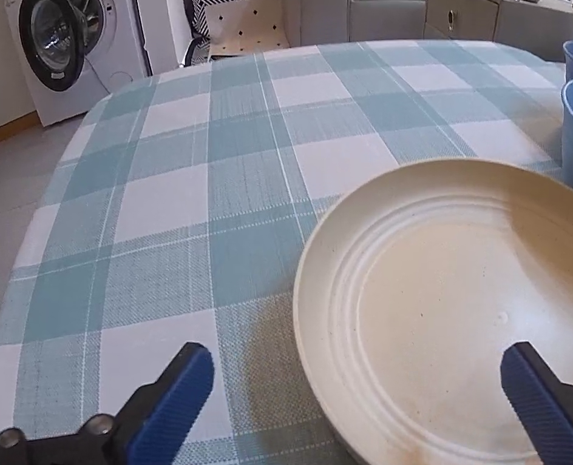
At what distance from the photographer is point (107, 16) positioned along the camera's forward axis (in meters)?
1.223

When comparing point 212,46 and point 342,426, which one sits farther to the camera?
point 212,46

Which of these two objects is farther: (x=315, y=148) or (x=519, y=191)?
(x=315, y=148)

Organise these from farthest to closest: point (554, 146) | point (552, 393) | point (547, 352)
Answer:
point (554, 146) → point (547, 352) → point (552, 393)

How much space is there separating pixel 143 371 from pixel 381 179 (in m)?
0.170

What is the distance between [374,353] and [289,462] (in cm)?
6.5

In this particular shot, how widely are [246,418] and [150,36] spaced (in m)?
1.625

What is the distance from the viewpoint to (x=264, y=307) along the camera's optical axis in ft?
0.673

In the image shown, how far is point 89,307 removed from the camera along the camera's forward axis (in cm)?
22.0

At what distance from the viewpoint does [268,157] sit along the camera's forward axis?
30.4cm

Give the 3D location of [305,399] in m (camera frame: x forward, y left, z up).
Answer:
(0.165, -0.007, -0.079)

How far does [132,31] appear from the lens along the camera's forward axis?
1298mm

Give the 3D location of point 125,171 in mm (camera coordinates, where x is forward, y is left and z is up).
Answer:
(321, 151, 55)

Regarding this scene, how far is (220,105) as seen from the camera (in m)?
0.384

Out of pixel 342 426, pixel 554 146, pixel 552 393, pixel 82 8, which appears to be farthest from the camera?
pixel 82 8

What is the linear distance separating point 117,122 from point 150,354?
31.2cm

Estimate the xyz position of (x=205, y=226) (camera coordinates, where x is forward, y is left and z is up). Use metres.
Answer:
(0.256, 0.057, 0.004)

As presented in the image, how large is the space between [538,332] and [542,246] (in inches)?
2.34

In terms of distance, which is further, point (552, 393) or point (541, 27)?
point (541, 27)

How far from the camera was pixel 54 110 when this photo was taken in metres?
1.438

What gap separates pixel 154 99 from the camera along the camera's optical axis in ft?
1.399

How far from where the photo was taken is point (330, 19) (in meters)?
1.202

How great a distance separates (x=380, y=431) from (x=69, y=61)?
1551 millimetres
